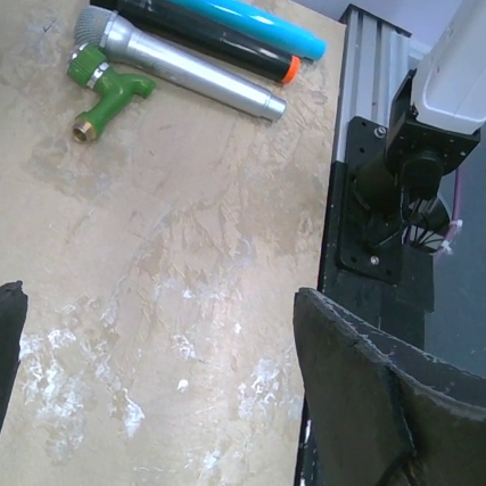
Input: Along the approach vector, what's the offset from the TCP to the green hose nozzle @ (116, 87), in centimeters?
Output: Estimated 33.3 cm.
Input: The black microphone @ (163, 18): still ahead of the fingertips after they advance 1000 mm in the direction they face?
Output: Nope
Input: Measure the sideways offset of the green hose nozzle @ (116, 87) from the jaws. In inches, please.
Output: 2.3 in left to line up with the green hose nozzle @ (116, 87).
